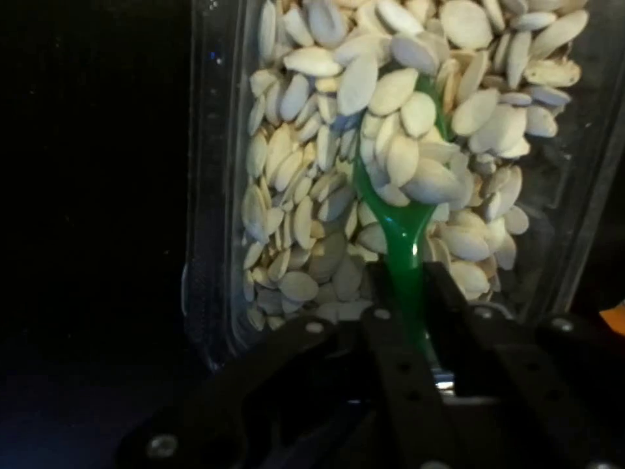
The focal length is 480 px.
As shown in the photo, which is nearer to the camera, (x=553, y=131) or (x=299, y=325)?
(x=299, y=325)

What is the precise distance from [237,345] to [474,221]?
0.344 feet

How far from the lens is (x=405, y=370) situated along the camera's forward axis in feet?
0.312

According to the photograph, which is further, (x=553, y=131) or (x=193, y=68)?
(x=193, y=68)

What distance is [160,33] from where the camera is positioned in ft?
0.635

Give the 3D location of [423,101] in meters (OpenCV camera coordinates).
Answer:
(0.038, -0.045, 0.161)

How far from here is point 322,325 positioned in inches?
4.73

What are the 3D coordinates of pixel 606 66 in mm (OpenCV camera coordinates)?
(101, -58, 163)

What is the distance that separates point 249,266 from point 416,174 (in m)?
0.071

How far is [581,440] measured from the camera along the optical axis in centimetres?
7.3

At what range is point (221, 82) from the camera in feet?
0.667

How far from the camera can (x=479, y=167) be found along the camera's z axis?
17.6 cm

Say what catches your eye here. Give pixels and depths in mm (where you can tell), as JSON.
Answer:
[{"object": "green spoon", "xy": [403, 228], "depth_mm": 163}, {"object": "clear rectangle bowl", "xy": [215, 163]}]

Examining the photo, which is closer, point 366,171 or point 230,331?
point 366,171

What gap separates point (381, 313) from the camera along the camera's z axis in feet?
0.417

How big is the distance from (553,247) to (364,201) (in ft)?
0.243

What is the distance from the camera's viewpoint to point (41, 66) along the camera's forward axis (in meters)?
0.191
